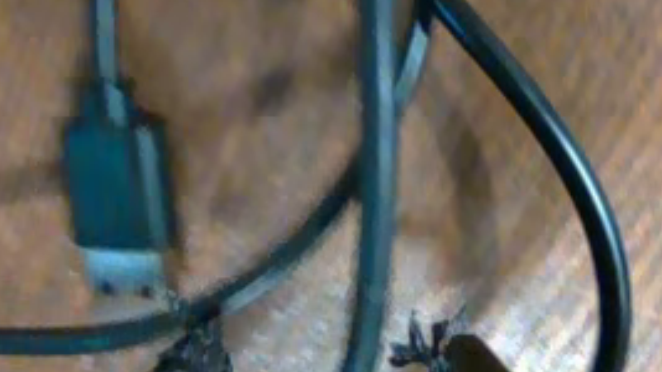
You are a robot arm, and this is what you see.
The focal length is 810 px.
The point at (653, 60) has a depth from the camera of 9.1 cm.
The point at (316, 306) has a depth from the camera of 11.3 cm.
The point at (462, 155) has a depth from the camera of 10.0 cm.
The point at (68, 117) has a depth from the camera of 10.9 cm.
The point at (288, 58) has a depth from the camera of 10.0 cm.
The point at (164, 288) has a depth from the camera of 10.9 cm.
